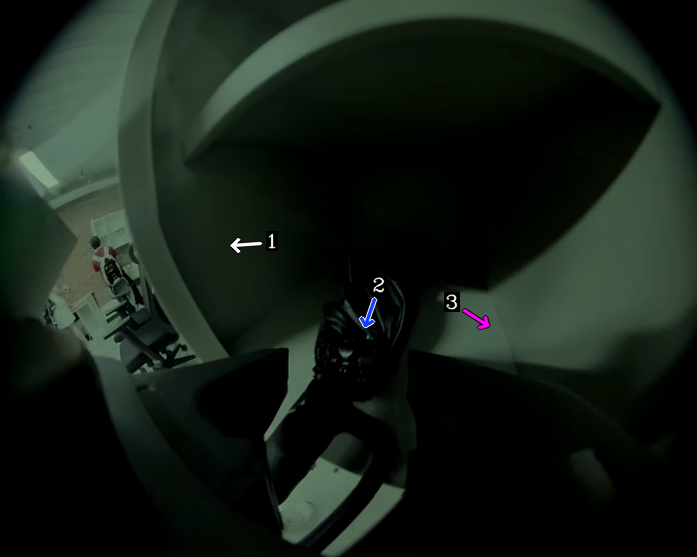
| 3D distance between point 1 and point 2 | 0.125 metres |
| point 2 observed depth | 0.107 metres |
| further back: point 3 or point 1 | Point 3 |
